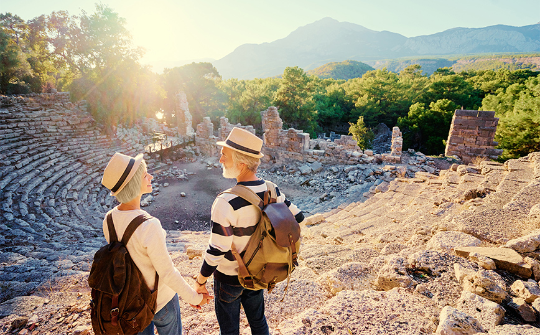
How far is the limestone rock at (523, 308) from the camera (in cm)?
215.6
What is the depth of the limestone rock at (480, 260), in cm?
270.1
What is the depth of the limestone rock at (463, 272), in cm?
264.3
